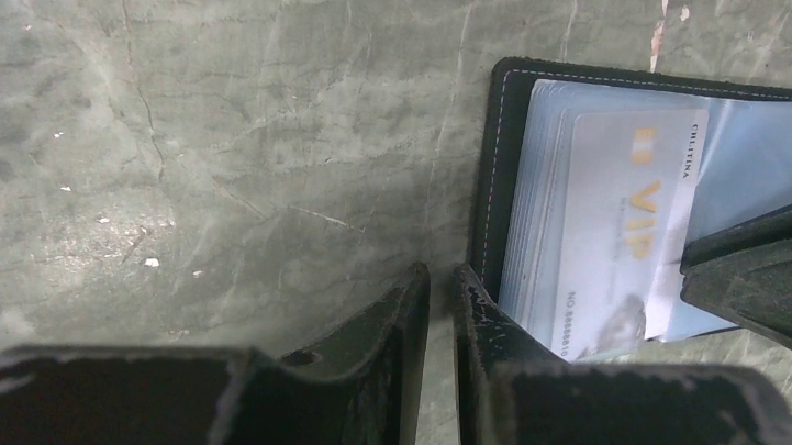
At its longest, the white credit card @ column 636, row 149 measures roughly 0.085 meters.
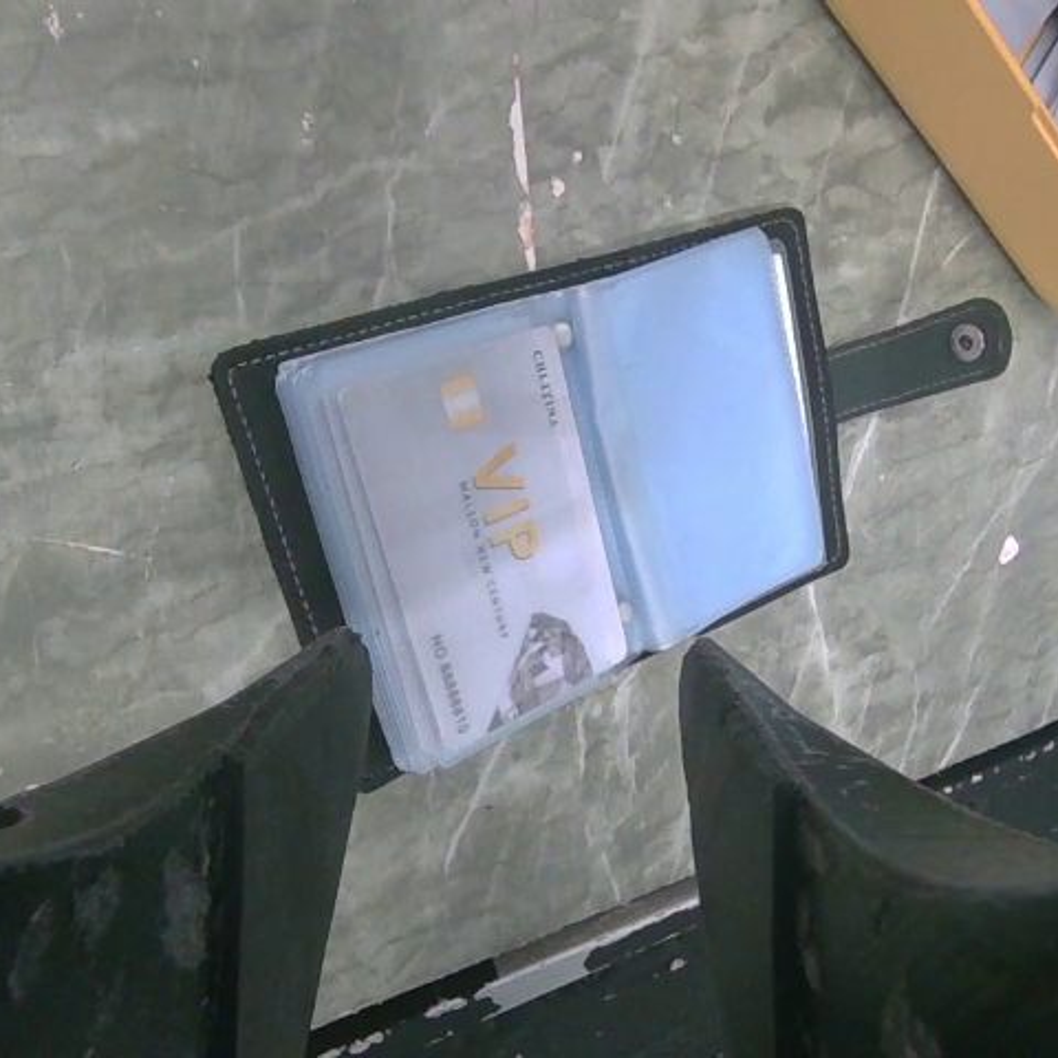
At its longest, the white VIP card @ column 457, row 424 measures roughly 0.086 meters.
